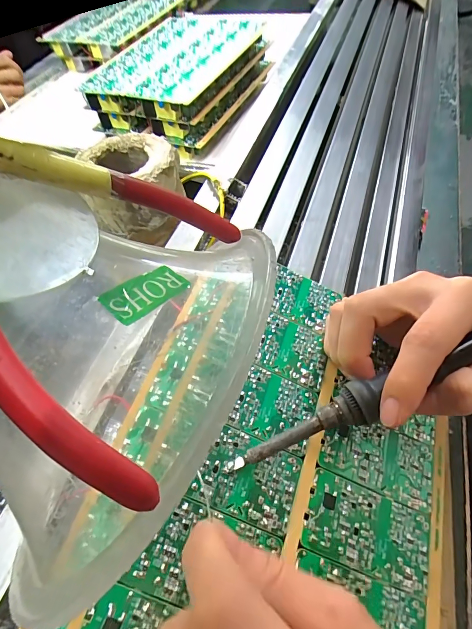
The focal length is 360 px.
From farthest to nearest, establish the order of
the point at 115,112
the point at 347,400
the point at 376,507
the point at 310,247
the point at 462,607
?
the point at 115,112, the point at 310,247, the point at 462,607, the point at 376,507, the point at 347,400

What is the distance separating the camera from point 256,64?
49.5cm

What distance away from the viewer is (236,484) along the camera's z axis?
7.34 inches

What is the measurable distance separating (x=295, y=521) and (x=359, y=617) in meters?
0.06

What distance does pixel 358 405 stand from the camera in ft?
0.58

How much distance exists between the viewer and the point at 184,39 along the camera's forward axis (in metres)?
0.47

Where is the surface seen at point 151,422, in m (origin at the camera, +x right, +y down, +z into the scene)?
(-0.050, 0.064, 0.213)

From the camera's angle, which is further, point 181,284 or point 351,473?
point 351,473

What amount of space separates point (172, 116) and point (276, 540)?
0.41m

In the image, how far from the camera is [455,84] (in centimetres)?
64.6

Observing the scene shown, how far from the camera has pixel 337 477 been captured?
0.667 ft

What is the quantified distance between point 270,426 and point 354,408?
0.167 ft

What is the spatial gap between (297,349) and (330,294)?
5.4cm

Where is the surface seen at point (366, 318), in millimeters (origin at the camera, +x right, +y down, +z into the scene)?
(68, 2, 187)

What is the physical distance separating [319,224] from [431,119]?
0.42 metres

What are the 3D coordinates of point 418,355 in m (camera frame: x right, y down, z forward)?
(0.085, 0.019, 0.167)

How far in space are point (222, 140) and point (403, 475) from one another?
42.5cm

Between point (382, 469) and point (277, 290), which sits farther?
point (277, 290)

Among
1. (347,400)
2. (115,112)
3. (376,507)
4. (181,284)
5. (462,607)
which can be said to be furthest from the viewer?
(115,112)

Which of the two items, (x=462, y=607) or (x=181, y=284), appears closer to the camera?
(x=181, y=284)

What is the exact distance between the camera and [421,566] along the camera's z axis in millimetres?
194

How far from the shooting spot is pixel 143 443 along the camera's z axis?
0.21 metres

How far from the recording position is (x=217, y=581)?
0.11 meters
